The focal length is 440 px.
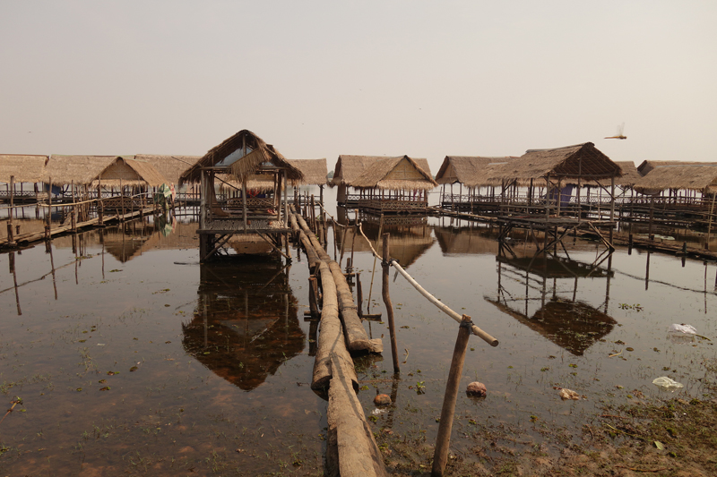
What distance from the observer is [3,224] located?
2544cm

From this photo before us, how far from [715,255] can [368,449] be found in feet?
54.5

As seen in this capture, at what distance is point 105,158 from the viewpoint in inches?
1193

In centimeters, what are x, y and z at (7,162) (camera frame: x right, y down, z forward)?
(-2477, -538, 3125)

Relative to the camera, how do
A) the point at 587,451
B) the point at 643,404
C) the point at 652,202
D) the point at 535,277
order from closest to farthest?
1. the point at 587,451
2. the point at 643,404
3. the point at 535,277
4. the point at 652,202

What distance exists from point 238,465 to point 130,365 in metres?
3.22

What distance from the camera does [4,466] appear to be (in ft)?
14.1

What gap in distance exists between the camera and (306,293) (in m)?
11.2

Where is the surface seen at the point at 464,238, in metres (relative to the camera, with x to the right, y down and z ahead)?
(5.48, 0.00, 22.84)

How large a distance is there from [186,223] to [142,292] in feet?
62.8

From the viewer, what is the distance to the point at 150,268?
13914mm

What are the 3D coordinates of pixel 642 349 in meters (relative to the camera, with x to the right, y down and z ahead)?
(4.79, 1.88, 7.48)

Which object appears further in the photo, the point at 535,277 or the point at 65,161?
the point at 65,161

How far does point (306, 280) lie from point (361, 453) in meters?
8.94

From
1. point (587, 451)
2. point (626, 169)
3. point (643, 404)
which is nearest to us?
point (587, 451)

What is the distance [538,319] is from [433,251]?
378 inches

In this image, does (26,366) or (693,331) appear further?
(693,331)

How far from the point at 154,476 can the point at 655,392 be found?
6.17 m

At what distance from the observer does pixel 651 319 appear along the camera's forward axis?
9.13 m

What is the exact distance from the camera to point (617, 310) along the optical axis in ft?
32.4

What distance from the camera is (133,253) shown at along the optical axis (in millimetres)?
16500

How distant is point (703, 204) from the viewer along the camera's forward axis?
89.5 feet
